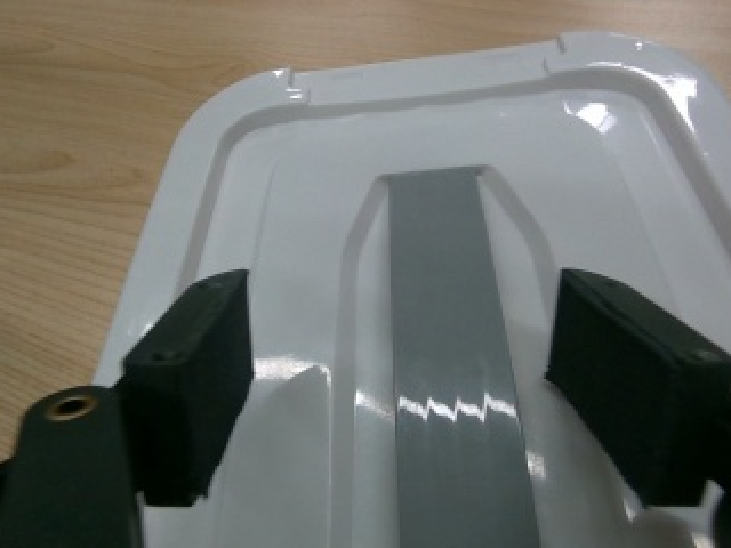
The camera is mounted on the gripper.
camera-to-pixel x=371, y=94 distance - 166 mm
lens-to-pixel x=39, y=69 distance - 225 mm
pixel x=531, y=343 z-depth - 112 mm
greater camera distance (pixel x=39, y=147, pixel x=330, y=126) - pixel x=39, y=147
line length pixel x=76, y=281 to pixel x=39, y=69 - 135 mm
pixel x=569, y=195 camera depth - 135 mm
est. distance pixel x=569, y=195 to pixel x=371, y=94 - 73 mm
